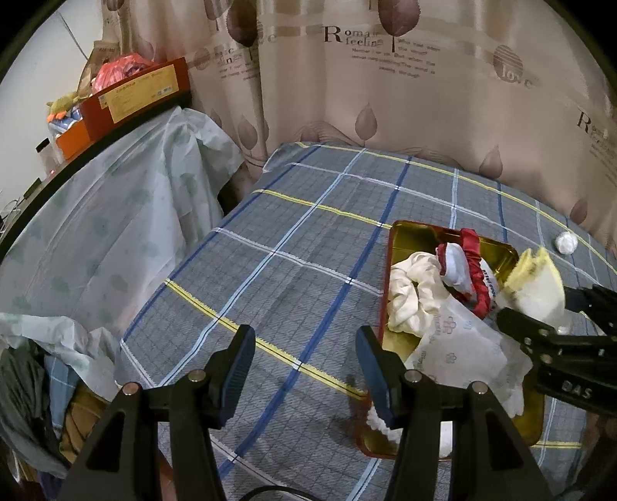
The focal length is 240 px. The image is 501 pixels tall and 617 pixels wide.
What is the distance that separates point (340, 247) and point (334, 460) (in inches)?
9.32

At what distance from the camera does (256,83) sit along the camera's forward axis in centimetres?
38.1

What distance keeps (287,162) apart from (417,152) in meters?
0.284

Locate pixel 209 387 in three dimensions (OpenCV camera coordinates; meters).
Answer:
(-0.033, 0.043, 0.070)

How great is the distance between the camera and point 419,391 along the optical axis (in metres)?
0.065

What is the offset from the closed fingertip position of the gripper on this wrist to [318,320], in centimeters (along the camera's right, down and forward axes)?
(1.4, 2.0, 10.2)

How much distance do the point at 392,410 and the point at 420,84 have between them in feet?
1.594

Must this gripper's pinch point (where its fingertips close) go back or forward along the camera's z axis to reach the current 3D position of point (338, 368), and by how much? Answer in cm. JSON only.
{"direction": "forward", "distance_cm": 6.9}

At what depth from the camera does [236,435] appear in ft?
0.529

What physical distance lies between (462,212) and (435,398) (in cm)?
36.2

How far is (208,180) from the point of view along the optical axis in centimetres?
72.2

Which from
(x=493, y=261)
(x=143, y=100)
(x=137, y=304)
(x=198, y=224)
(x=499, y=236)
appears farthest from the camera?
(x=198, y=224)

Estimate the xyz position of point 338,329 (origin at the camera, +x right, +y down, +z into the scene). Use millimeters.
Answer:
(34, 62, 224)

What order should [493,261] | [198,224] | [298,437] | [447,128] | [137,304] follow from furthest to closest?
[198,224] > [137,304] > [447,128] > [493,261] > [298,437]

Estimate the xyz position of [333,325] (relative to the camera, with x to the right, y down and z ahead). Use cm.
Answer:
(2.9, 6.0, 22.7)

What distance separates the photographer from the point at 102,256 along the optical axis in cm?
47.9

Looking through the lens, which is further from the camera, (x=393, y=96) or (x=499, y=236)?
(x=393, y=96)

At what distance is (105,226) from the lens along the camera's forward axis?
0.464 m

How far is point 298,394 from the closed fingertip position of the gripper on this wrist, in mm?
97

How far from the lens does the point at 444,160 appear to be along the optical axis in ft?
1.305

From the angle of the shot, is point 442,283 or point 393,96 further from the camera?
point 393,96

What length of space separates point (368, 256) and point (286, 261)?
0.329 feet

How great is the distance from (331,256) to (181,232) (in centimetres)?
54.9

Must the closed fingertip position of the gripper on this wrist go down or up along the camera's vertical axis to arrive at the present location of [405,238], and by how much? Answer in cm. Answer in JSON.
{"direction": "up", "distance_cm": 6.6}

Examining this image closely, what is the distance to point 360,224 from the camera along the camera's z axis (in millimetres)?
319

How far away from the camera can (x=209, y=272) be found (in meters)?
0.286

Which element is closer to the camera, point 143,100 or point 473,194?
point 473,194
